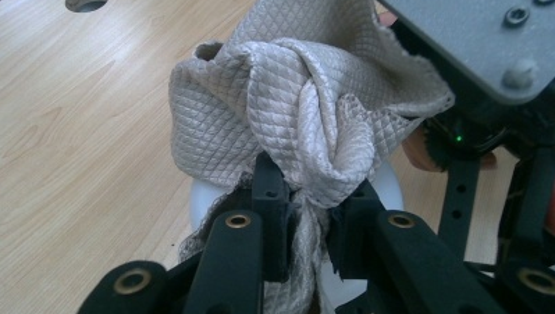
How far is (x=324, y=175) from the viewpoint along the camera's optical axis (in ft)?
0.264

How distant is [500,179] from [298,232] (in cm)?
25.7

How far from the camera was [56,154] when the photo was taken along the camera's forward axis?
24.9 cm

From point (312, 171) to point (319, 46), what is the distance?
4.3 cm

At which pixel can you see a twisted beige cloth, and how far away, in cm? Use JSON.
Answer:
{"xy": [303, 100], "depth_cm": 9.2}

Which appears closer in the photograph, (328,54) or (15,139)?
(328,54)

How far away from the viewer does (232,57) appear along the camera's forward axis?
0.090 m

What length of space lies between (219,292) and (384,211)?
0.046 meters

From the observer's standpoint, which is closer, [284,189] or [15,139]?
[284,189]

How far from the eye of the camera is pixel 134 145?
258mm

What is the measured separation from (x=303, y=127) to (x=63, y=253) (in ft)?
0.712

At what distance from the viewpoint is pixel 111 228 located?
0.222 metres

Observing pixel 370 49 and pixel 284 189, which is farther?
pixel 370 49

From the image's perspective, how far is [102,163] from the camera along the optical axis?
248 millimetres

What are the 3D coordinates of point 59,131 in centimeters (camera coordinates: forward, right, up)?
(26.0, -19.4, 2.3)

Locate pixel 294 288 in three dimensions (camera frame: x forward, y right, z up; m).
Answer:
(0.083, 0.005, -0.036)

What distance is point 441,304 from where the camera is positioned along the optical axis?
49 millimetres

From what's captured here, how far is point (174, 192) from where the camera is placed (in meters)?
0.239
